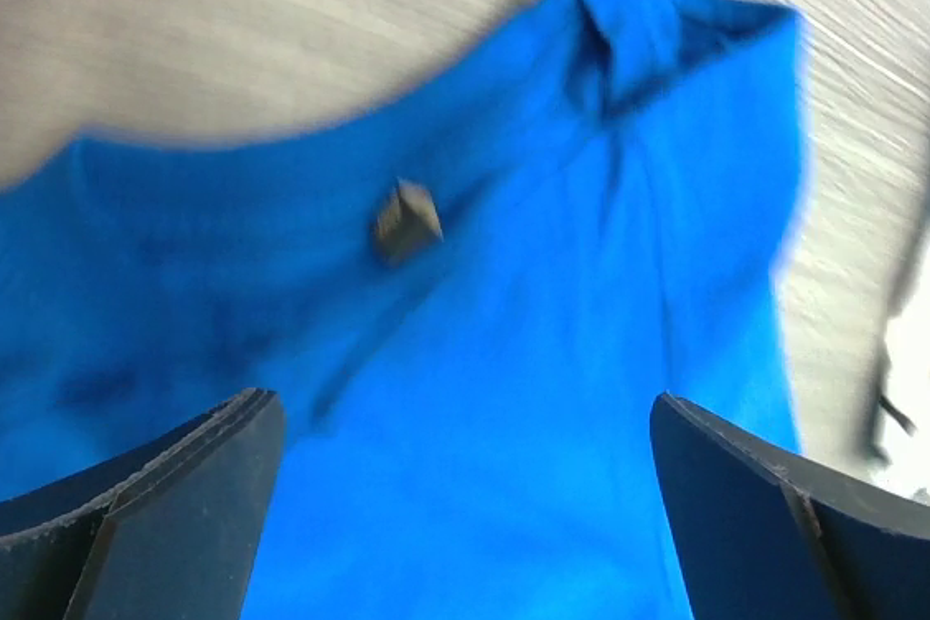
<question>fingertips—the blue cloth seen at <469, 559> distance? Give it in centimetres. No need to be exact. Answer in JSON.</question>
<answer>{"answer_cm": 8}</answer>
